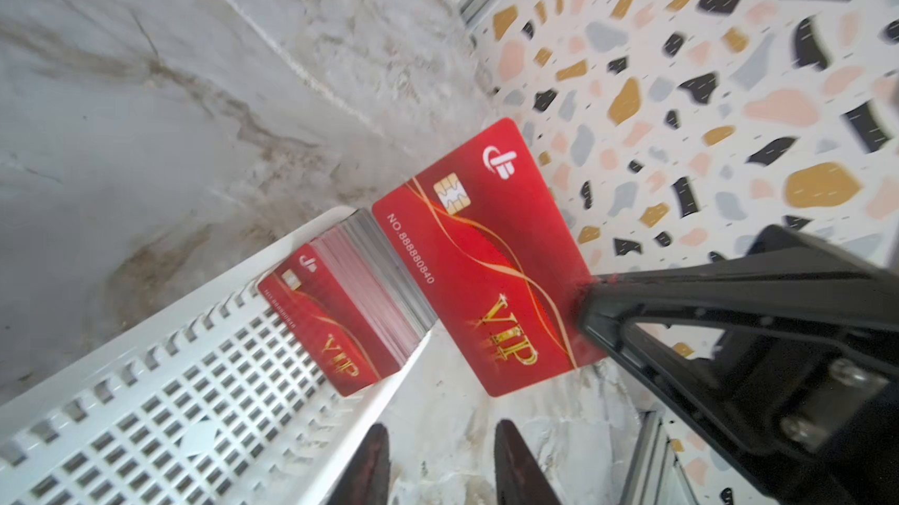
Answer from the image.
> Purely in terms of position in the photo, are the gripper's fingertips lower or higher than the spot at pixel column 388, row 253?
lower
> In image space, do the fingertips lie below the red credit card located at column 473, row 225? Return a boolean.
true
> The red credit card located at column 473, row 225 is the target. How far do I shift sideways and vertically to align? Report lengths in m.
0.010 meters to the right / 0.041 meters up
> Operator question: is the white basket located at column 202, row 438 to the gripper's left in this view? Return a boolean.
true
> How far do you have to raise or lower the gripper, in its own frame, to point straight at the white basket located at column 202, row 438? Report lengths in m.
0.070 meters down
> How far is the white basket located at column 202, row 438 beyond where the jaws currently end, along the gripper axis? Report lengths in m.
0.050 meters
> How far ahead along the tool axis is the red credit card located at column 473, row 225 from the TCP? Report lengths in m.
0.041 meters
